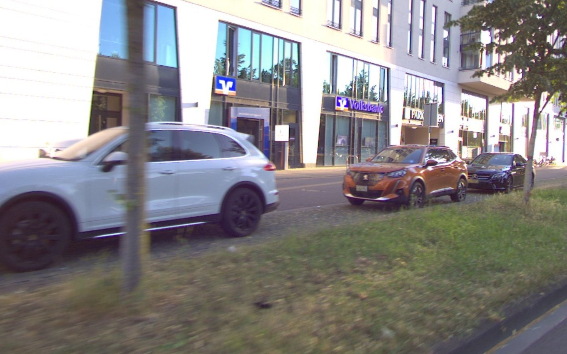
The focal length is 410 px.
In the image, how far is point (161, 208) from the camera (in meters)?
5.41

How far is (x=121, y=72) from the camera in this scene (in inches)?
624

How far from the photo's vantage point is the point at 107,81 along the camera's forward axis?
50.8 ft

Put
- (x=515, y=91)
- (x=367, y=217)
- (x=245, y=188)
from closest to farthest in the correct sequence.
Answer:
(x=245, y=188) < (x=367, y=217) < (x=515, y=91)

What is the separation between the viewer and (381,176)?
9186mm

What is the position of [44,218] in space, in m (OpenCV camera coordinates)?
(-2.63, 0.43, 4.45)

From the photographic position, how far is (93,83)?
15.1 meters

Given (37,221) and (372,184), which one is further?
(372,184)

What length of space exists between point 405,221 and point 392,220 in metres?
0.28

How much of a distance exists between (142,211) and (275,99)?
17.1m

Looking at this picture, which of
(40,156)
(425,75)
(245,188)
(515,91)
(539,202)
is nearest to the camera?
(40,156)

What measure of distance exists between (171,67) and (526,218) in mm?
14414

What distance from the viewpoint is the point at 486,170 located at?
1412 cm

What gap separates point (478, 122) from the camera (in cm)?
4071

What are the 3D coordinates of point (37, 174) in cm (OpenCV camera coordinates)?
(-271, -2, 443)

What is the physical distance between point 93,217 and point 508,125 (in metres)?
50.6

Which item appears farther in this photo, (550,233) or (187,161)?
(550,233)

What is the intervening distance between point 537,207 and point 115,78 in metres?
14.5

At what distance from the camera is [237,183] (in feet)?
20.4

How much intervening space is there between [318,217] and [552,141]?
64.4 m

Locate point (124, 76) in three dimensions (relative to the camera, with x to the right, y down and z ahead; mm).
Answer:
(-6333, -3849, 15925)

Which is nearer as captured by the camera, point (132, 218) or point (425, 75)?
point (132, 218)

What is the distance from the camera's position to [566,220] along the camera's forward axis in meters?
7.85
